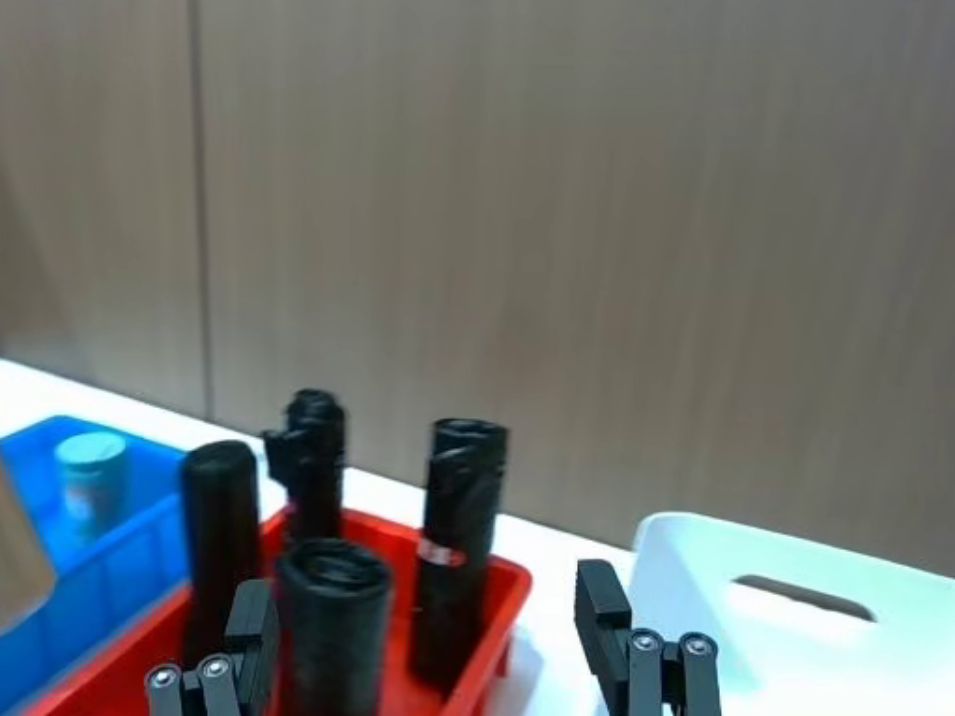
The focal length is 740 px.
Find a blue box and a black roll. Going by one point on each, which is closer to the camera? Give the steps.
Blue box: at (111, 574), depth: about 46.7 cm
Black roll: at (219, 486), depth: about 36.3 cm
Depths: 36.3 < 46.7
Answer: black roll
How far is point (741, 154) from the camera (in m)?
0.487
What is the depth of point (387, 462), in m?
0.694
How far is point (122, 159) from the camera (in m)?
0.721
